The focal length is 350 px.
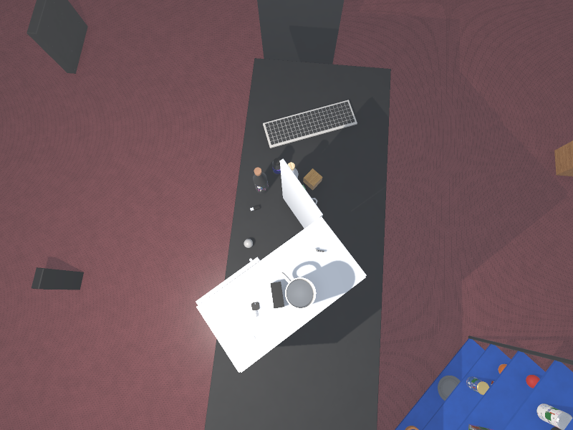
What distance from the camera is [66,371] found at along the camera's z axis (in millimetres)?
2248

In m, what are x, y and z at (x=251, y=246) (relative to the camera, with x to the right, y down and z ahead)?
(-0.153, 0.137, 1.541)

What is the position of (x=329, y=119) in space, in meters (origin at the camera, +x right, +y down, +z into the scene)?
(0.204, -0.457, 1.674)

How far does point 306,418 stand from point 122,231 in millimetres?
1749

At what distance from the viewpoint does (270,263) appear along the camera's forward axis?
3.548 ft

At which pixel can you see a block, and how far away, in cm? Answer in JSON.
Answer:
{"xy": [277, 294], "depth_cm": 103.9}

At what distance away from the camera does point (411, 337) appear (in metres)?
2.265

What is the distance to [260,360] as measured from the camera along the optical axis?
1.459 metres

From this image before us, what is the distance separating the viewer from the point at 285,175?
4.020ft

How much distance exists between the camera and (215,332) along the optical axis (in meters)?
1.038

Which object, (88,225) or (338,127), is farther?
(88,225)

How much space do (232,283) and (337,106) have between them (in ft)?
3.426

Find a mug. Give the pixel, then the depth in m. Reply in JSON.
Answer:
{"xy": [299, 292], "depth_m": 1.057}

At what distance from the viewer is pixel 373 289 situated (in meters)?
1.515

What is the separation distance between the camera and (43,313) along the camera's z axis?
2328 mm

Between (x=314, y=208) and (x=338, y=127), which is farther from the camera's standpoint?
(x=338, y=127)

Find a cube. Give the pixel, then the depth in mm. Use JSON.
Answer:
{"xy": [312, 179], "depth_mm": 1564}

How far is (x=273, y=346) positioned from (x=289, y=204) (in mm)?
686

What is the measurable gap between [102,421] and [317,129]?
219.0cm

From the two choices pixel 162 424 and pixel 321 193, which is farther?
pixel 162 424

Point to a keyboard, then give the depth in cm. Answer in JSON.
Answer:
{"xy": [309, 123], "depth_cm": 167.0}
